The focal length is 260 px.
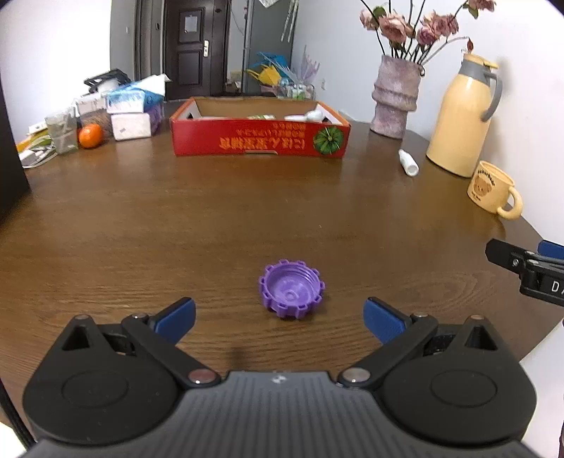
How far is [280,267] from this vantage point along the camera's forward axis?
23.6 centimetres

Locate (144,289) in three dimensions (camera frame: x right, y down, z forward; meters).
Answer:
(-0.129, 0.052, 0.223)

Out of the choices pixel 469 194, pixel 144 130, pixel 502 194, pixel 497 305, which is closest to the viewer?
pixel 497 305

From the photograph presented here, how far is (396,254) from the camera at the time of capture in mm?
295

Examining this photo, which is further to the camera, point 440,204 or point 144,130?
point 144,130

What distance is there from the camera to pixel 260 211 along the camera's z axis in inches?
13.18

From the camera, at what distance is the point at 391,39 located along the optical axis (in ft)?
1.436

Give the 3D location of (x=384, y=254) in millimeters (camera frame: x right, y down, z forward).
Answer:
(122, 24, 293)

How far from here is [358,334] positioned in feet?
0.688

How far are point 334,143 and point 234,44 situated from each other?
461.2 cm

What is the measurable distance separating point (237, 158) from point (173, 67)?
15.339ft

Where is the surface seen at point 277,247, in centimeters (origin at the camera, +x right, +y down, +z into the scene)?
(-0.3, 1.4, 28.6)

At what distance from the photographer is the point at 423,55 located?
51.9 cm

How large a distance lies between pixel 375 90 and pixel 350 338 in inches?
27.75

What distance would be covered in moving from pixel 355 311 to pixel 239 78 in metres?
4.684

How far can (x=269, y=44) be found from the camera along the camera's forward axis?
2.491 m

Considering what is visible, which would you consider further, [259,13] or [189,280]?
[259,13]

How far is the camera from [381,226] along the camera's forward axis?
33.5 cm

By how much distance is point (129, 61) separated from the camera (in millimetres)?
2340

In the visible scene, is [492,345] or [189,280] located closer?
[492,345]

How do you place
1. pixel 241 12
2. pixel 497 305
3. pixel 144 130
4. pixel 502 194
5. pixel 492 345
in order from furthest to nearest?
pixel 241 12
pixel 144 130
pixel 502 194
pixel 497 305
pixel 492 345

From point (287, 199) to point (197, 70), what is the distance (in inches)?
187.63

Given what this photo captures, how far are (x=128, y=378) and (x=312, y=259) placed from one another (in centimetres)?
23.6
